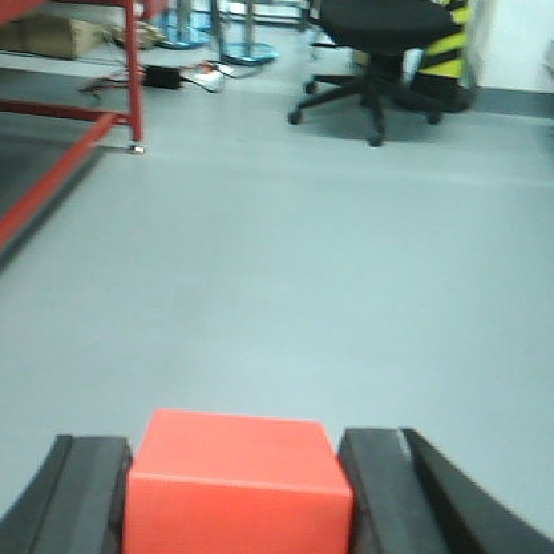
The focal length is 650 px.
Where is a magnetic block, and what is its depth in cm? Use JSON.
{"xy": [234, 525], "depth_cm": 9.6}
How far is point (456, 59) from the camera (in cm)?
288.9
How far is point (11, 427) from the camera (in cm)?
142.9
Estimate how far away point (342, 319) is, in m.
1.742
